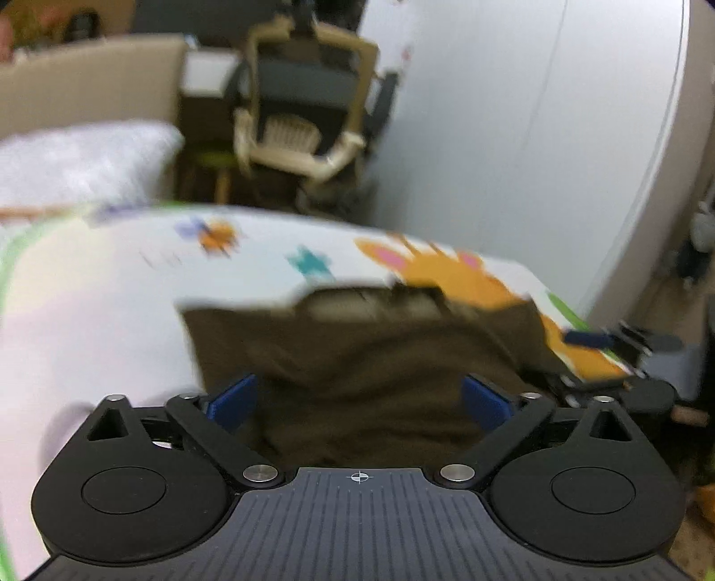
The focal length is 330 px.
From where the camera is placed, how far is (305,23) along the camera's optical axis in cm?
73.3

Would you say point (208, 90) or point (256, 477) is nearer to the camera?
point (256, 477)

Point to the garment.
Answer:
(358, 349)

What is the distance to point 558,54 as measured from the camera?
615 mm

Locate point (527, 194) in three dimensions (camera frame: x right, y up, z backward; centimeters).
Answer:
(46.9, 29.1, -83.0)

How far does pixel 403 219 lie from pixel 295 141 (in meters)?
0.57

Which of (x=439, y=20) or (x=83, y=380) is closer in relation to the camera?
(x=83, y=380)

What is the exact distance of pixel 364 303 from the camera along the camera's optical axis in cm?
27.6

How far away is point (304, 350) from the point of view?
7.10 inches

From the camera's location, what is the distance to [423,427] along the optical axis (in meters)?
0.17

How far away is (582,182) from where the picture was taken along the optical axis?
666 millimetres

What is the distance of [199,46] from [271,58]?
1.408ft

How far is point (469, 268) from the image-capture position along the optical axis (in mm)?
408

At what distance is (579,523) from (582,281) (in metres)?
0.85

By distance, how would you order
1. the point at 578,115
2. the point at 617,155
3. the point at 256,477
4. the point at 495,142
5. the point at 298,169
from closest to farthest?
the point at 256,477
the point at 617,155
the point at 578,115
the point at 495,142
the point at 298,169

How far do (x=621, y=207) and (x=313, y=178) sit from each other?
901 mm

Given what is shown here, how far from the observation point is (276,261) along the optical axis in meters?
0.32

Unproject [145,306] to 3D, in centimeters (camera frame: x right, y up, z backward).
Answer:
(-16.9, -0.7, -22.8)
